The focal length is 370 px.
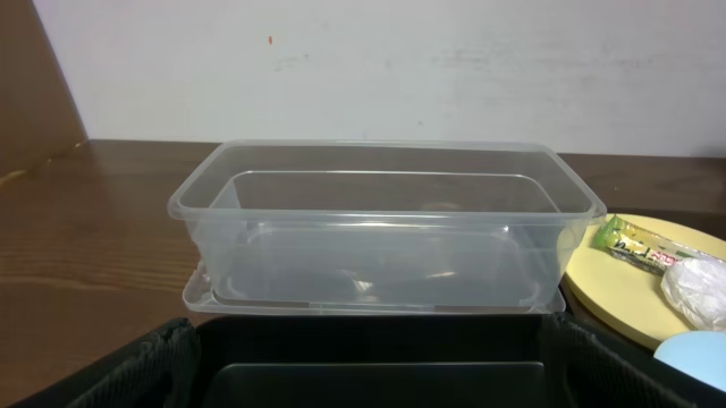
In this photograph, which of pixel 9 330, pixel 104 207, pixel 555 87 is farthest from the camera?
pixel 555 87

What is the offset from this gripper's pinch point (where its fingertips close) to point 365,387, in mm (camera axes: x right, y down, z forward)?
(1, 91, 156)

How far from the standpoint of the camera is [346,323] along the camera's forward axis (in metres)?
0.260

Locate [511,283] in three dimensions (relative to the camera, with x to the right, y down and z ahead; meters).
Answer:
(0.116, 0.063, 0.293)

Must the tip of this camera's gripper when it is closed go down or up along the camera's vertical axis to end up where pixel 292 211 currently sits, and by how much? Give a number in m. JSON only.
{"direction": "up", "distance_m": 0.029}

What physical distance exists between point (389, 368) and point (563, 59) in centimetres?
48.5

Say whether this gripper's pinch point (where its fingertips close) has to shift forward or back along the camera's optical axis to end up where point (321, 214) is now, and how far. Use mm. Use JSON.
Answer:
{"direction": "forward", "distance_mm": 162}

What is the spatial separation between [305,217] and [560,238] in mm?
182

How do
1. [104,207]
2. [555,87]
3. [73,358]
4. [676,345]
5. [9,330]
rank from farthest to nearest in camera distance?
[555,87]
[104,207]
[9,330]
[73,358]
[676,345]

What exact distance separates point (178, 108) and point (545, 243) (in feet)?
1.920

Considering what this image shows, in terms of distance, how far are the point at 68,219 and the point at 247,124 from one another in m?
0.278

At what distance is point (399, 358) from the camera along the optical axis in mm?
266

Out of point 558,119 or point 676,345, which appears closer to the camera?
point 676,345

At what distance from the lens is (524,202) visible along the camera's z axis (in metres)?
0.369

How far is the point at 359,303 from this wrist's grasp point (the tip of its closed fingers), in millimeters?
219

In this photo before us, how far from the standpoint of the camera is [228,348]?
26.1 cm

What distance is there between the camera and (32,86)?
559 mm

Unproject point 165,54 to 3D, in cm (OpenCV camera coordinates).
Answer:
(-30.9, -23.1, 56.3)

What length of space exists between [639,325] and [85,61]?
31.20 inches

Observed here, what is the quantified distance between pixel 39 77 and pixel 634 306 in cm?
82.9

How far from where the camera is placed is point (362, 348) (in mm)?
265

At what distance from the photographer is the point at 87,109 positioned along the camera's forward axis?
2.036 ft

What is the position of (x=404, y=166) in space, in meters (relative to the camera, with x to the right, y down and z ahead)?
(0.039, -0.039, 0.373)

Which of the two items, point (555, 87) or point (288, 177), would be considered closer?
point (288, 177)

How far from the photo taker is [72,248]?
15.32 inches

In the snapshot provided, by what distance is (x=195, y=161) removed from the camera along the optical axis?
0.575 m

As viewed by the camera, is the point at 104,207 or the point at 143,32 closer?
the point at 104,207
